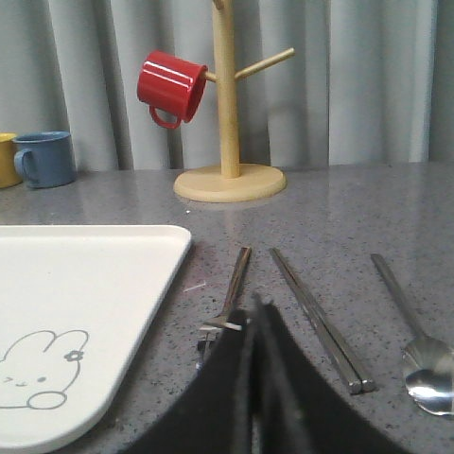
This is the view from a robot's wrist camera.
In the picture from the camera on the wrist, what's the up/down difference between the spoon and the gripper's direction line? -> Down: 9.8 cm
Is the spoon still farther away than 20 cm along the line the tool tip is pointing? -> No
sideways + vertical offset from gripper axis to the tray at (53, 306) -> Left: 14.5 cm / down: 11.1 cm
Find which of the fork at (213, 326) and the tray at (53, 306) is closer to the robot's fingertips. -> The fork
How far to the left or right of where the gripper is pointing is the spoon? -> Right: 9.8 cm
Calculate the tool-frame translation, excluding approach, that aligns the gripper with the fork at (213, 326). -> Left: 2.6 cm / down: 10.5 cm
